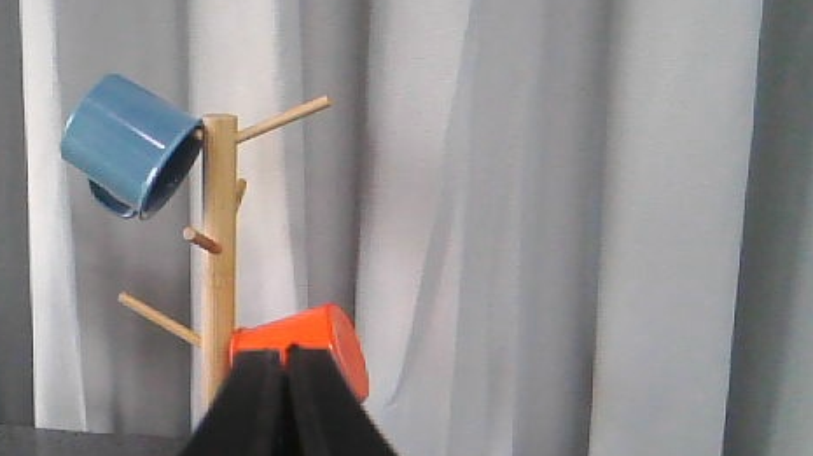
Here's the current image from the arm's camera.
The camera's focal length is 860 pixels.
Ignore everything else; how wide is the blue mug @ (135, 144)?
Roughly 80 millimetres.
